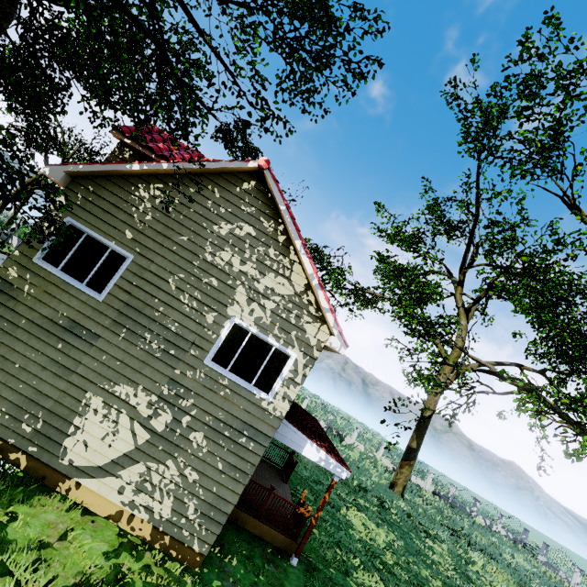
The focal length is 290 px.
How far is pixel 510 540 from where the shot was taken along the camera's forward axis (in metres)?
32.0

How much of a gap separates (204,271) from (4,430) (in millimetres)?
5878

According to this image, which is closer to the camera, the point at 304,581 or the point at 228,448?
the point at 228,448

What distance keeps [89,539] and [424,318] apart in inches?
672

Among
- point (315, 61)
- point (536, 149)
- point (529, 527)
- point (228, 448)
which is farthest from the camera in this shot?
point (529, 527)

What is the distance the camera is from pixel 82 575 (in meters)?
5.45

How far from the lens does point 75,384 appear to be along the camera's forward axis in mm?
7121

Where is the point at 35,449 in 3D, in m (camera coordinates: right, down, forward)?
(-6.03, 3.65, 6.85)

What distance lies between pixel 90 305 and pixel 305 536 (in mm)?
9287

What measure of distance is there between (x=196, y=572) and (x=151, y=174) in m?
9.98

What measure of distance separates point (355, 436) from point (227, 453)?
1105 inches

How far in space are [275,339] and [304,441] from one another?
4001 mm

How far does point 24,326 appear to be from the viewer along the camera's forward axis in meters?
7.17

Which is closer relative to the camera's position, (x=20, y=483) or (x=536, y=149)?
(x=20, y=483)

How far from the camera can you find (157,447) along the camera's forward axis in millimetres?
7148

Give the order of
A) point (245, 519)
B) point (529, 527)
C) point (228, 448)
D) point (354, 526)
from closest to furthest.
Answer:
point (228, 448), point (245, 519), point (354, 526), point (529, 527)

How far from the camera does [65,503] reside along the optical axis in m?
6.64

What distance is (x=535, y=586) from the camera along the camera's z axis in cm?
2070

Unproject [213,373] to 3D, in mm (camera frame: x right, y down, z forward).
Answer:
(-2054, 2054, 7512)

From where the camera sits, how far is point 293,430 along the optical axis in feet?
31.1

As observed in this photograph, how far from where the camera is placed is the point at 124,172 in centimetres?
783

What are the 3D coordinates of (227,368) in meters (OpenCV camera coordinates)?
(-1.73, 1.94, 7.62)

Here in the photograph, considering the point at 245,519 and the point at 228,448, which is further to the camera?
the point at 245,519
